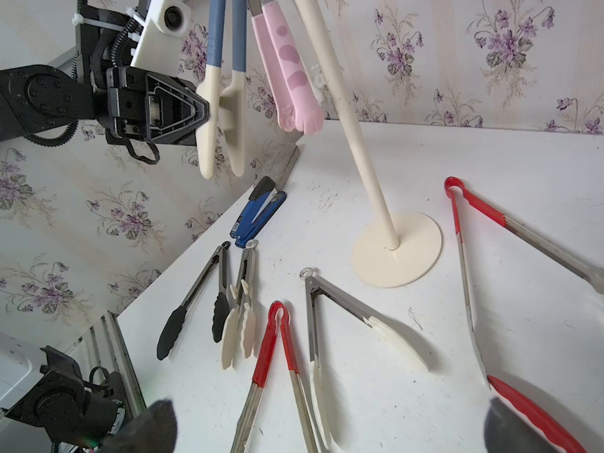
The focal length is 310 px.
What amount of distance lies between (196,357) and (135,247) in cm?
36.2

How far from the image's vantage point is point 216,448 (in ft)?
1.273

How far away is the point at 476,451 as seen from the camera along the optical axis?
261 mm

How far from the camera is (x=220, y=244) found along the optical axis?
0.711m

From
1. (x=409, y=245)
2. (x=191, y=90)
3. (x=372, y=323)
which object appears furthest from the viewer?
(x=409, y=245)

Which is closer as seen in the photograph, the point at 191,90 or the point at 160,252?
the point at 191,90

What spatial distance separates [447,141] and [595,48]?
0.226 meters

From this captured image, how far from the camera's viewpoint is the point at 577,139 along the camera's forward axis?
0.440 meters

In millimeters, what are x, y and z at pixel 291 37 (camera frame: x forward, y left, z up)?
(284, 7, 155)

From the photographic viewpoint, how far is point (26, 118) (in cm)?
34.8

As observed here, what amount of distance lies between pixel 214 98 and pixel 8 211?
1.814 ft

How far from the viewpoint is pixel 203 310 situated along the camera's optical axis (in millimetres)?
584

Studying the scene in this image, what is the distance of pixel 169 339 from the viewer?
0.549 m

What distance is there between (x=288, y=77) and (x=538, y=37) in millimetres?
430

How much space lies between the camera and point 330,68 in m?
0.288

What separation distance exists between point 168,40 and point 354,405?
1.398ft

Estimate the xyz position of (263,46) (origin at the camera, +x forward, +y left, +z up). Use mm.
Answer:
(283, 33, 147)

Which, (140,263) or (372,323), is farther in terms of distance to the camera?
(140,263)

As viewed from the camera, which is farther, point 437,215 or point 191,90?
point 437,215

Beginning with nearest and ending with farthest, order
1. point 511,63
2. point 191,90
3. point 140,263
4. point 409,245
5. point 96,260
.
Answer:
1. point 191,90
2. point 409,245
3. point 511,63
4. point 96,260
5. point 140,263

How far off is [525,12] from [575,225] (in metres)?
0.310

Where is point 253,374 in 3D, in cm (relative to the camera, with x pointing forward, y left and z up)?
(43.6, 6.8, -19.8)

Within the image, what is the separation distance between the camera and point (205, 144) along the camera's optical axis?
34.6cm
